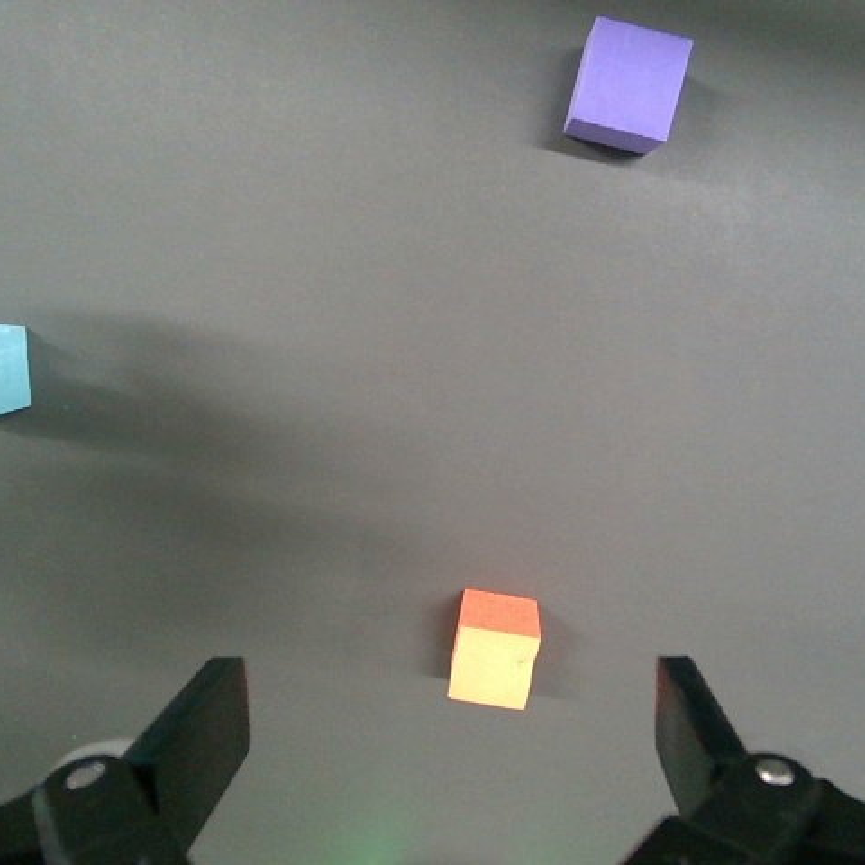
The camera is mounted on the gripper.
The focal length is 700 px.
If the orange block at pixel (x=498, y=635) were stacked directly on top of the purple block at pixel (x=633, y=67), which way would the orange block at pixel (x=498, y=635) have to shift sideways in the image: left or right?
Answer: Right.
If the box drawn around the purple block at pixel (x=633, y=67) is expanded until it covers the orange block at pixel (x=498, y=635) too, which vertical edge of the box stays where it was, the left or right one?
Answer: Right.
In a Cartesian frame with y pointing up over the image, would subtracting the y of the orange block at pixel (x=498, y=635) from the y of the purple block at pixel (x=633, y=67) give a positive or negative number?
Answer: Positive.
